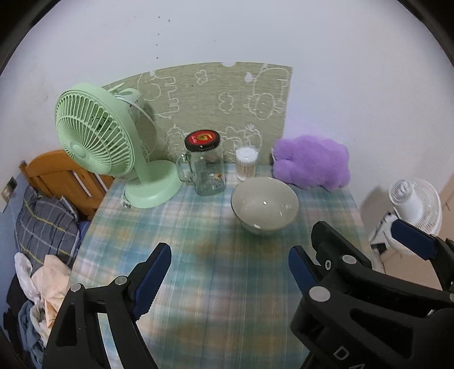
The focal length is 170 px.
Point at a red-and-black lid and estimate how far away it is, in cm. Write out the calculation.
Pixel: (204, 140)
Edge pixels: (184, 143), (219, 137)
Size in the image = √((219 − 184)² + (143 − 137)²) = 36 px
Actual size ≈ 6.9 cm
Depth = focal length × actual size / size in the image = 170 × 6.9 / 36 = 32.6 cm
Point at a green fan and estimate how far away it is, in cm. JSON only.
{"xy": [96, 131], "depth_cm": 19.2}
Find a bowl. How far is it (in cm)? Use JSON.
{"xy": [265, 205], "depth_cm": 35.9}
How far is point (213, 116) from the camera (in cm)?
40.1
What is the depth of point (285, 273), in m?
0.29
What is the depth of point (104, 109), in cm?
17.6
